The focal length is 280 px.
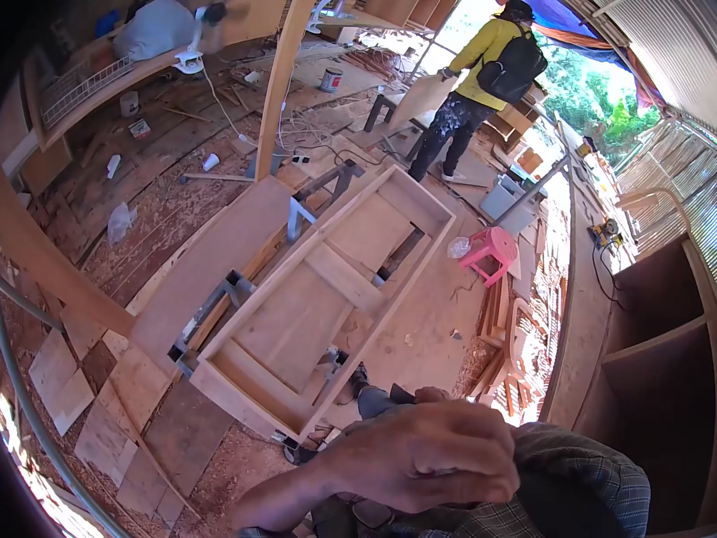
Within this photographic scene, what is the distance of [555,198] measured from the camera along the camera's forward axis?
9.660 ft

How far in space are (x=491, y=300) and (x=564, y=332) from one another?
1.115m

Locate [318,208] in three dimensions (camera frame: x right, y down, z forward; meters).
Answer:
(-0.227, -0.333, 1.501)

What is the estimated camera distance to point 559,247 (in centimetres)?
226.8

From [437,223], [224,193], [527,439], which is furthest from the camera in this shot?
[224,193]

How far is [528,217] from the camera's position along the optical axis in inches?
71.11

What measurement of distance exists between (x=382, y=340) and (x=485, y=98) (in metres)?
1.503

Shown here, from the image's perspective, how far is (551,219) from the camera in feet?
8.220

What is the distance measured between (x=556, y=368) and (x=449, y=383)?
2.911 ft

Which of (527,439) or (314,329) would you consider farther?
(314,329)

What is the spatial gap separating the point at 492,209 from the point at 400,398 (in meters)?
1.874

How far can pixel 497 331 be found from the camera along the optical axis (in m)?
1.498

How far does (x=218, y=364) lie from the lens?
0.731 metres

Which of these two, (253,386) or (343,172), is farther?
(343,172)

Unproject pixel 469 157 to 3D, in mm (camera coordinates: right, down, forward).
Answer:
(1095, -1145, 2457)

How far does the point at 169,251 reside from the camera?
47.42 inches

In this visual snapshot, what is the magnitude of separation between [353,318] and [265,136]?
96.4 centimetres

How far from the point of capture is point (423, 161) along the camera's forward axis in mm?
1640

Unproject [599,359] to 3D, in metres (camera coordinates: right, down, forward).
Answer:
(0.700, 0.268, 0.540)

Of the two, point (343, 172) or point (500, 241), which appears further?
point (500, 241)

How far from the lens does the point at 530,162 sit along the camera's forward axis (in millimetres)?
2913

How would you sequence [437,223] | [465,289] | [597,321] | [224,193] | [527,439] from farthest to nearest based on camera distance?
1. [465,289]
2. [224,193]
3. [437,223]
4. [597,321]
5. [527,439]

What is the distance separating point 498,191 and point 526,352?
1237 millimetres
